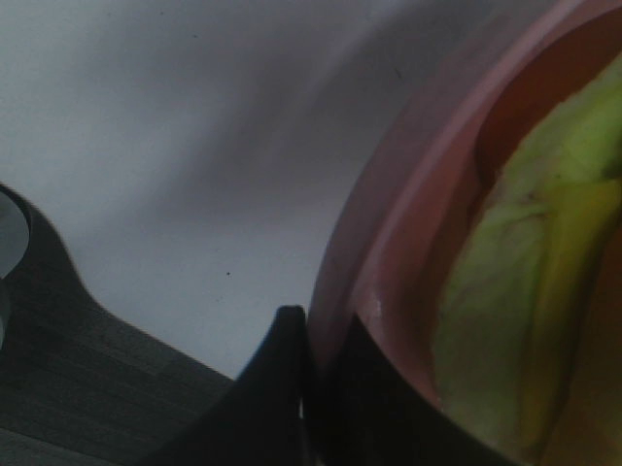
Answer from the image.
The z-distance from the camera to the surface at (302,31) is 18.9 cm.
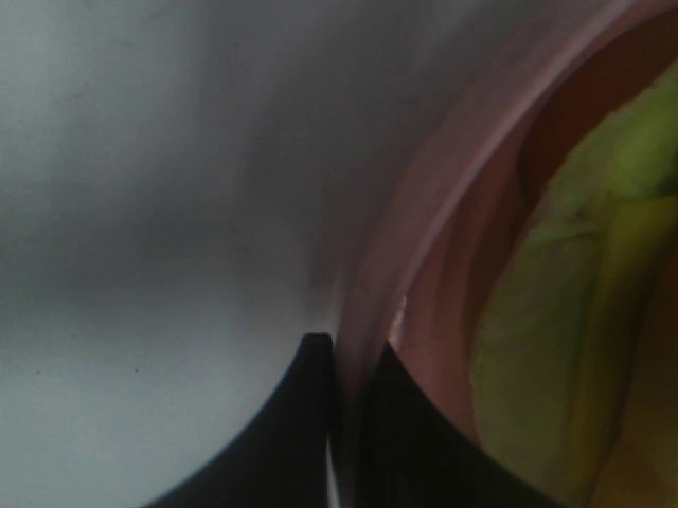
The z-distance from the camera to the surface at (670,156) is 10.6 cm.
